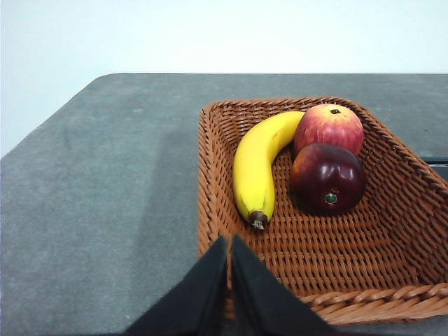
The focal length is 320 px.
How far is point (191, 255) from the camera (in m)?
0.27
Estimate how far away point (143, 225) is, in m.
0.30
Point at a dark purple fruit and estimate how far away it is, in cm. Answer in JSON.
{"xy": [327, 179], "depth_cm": 27.0}
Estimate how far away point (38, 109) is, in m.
0.73
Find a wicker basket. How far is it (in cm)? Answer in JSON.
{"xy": [392, 210], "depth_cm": 28.3}
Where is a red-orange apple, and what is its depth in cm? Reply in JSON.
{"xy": [330, 127], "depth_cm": 31.6}
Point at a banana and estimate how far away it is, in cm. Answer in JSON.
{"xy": [255, 168], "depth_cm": 29.3}
